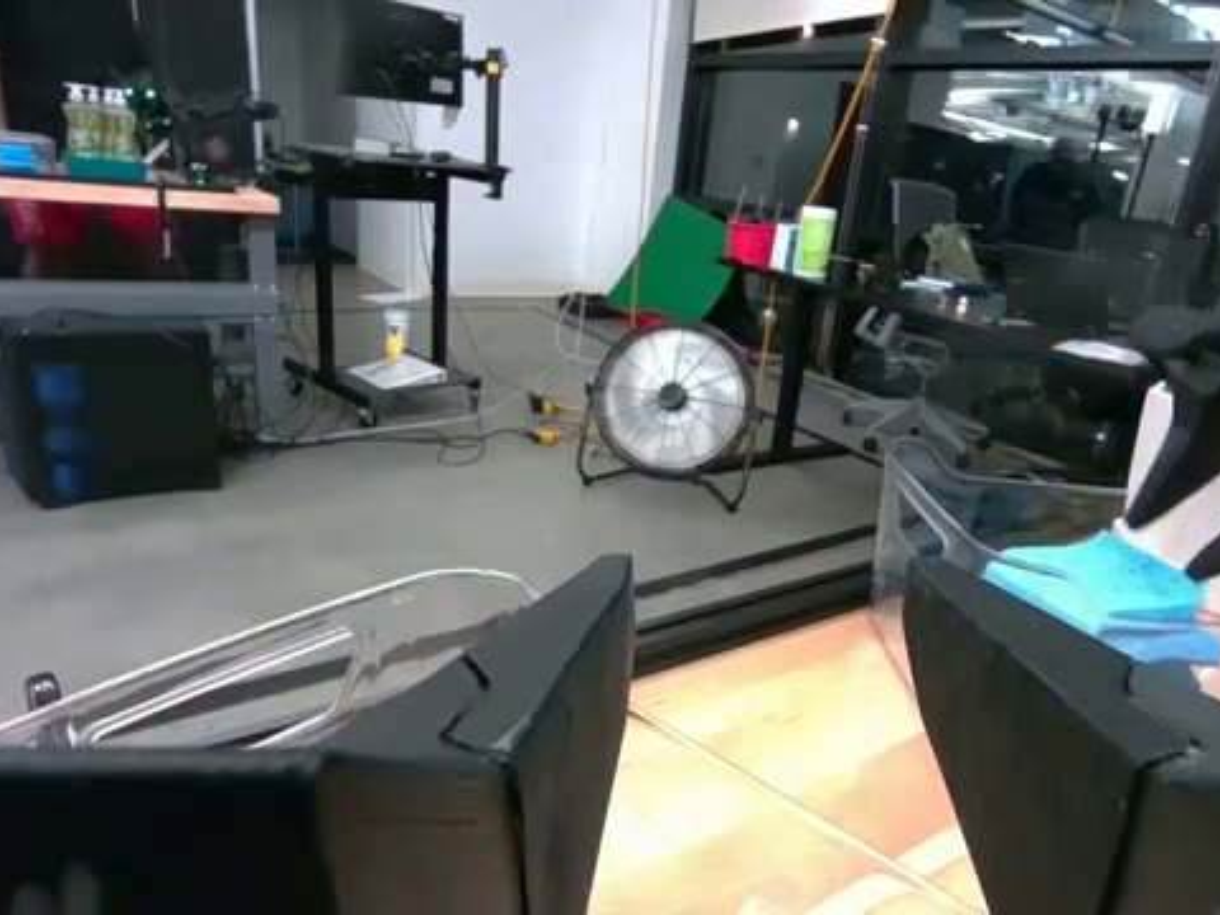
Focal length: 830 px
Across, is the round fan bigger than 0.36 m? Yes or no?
yes
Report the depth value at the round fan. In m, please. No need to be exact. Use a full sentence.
The distance from the camera to the round fan is 2.4 m.
